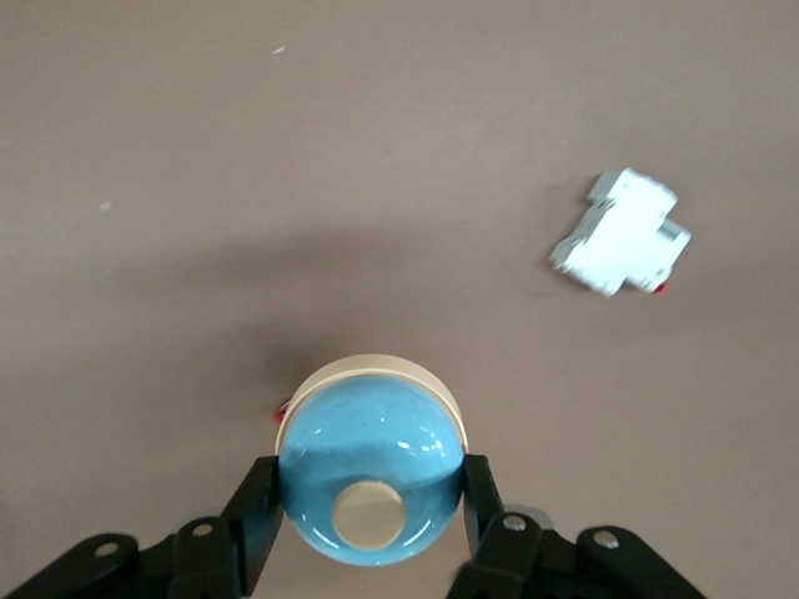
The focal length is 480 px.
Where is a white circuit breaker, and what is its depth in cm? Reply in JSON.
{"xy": [626, 242], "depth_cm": 32.3}
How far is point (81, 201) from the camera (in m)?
0.34
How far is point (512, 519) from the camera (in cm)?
11.4
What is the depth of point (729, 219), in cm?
35.4
